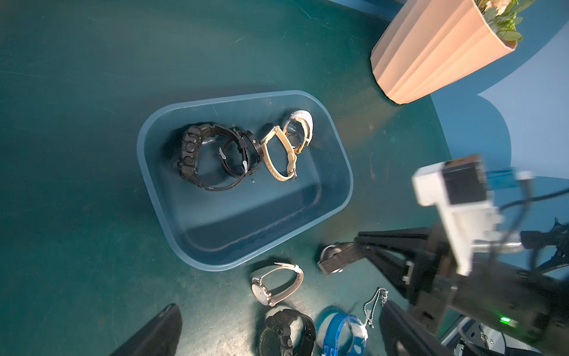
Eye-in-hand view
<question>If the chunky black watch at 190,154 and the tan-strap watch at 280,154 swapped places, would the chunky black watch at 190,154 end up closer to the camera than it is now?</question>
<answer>no</answer>
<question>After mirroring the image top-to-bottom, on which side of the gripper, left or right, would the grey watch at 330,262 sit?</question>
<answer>right</answer>
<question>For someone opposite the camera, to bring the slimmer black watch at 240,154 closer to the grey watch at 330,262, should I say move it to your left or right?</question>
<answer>left</answer>
